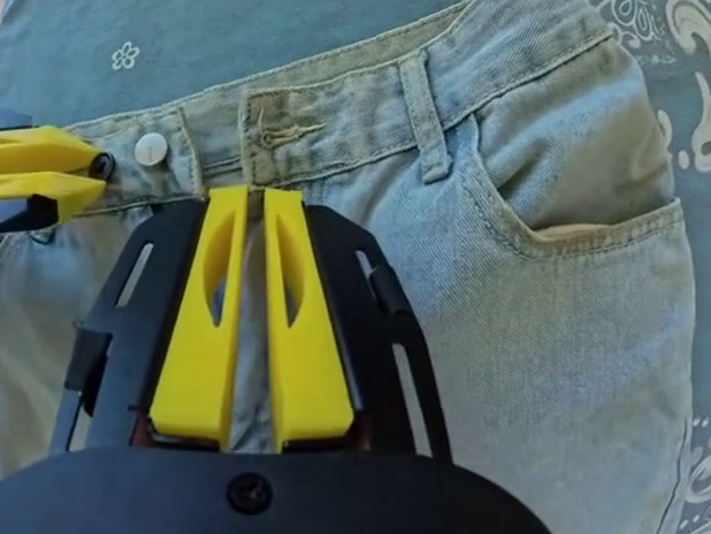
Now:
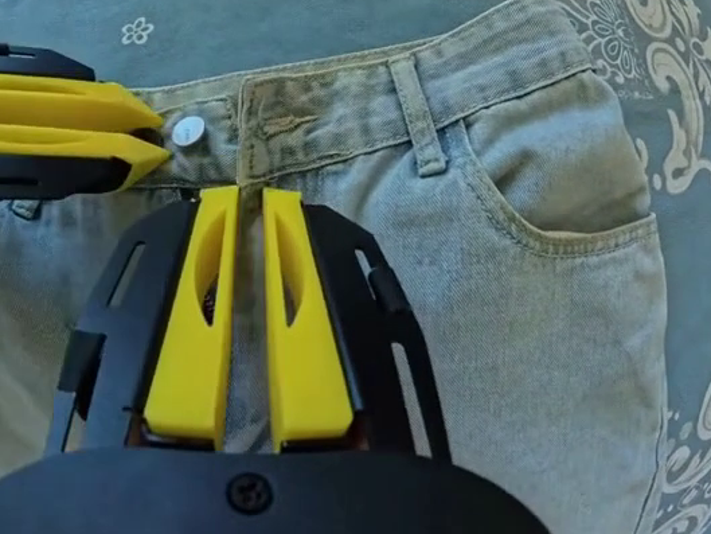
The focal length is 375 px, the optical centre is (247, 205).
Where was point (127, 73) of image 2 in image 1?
[118, 98]
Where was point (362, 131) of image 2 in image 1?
moved
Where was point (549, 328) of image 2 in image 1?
[541, 337]
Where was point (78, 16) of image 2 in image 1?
[75, 48]
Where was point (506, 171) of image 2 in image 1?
moved
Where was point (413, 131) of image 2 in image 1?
moved
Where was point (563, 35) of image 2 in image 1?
moved
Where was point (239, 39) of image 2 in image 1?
[216, 53]
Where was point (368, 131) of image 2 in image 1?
moved
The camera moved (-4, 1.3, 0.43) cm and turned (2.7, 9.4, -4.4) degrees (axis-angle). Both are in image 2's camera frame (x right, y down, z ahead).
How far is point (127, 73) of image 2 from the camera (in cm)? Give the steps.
In image 1: (118, 98)
Lens distortion: too large to triangulate
Estimated depth: about 20.3 cm
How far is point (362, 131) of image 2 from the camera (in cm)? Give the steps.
In image 1: it moved, so can't triangulate
Estimated depth: about 16.0 cm
